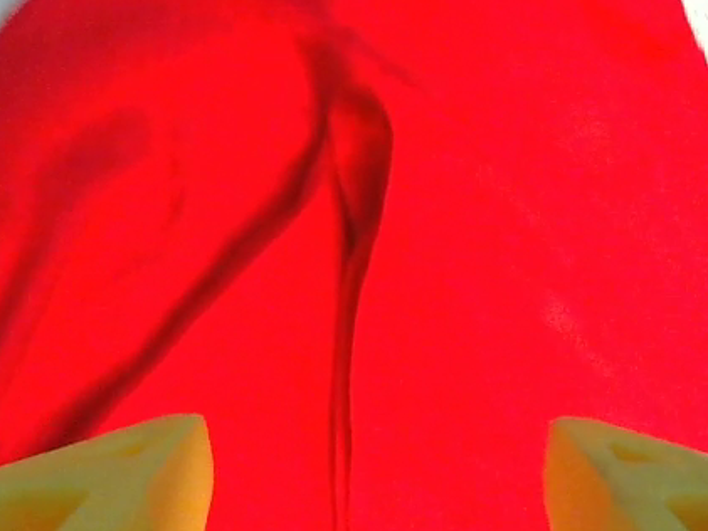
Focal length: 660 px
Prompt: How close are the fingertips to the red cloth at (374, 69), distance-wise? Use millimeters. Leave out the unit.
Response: 145

